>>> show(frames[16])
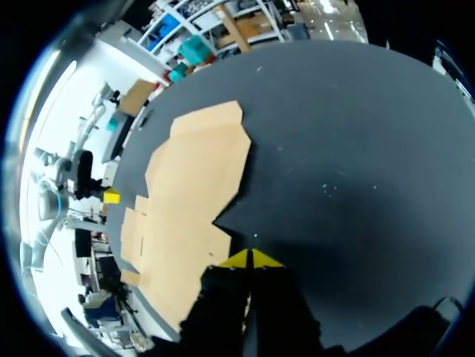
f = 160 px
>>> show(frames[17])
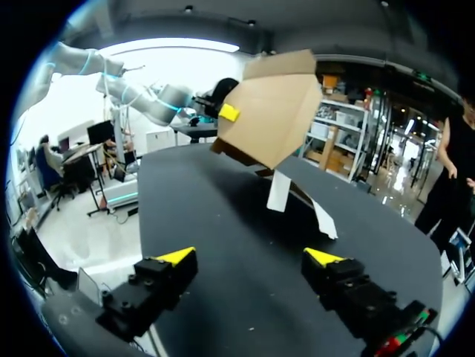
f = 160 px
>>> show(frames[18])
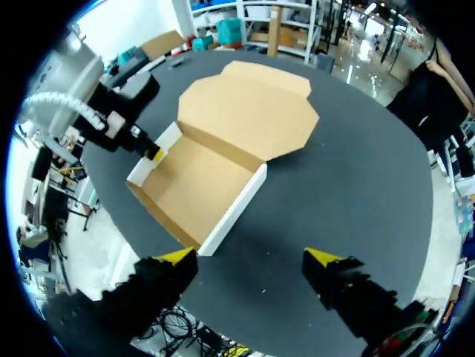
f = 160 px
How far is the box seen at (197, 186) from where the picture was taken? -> 241 mm
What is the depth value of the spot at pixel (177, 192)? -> 240 mm
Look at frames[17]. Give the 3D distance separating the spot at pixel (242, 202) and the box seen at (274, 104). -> 229 mm
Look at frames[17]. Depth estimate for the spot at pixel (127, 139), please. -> 1958 mm
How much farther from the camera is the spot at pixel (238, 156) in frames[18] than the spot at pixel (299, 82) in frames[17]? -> 75 mm
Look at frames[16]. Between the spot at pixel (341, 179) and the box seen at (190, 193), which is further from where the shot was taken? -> The box seen at (190, 193)
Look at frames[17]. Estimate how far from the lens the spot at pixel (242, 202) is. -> 357 mm
